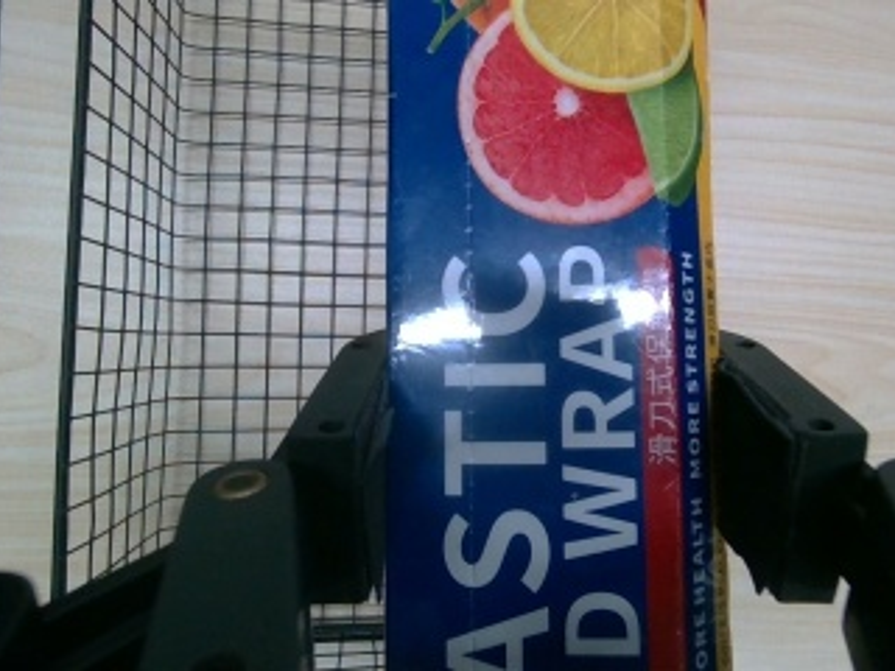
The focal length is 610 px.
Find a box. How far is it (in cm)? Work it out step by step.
Location: (555, 552)
Endpoints: (392, 335), (714, 335)
Size in the image = 714 - 392 = 322 px
True size ≈ 4.5 cm
Distance from the camera = focal length × true size / size in the image = 610 × 4.5 / 322 = 8.5 cm
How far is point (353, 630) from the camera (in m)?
0.254
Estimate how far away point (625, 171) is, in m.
0.086
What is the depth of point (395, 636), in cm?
8.0
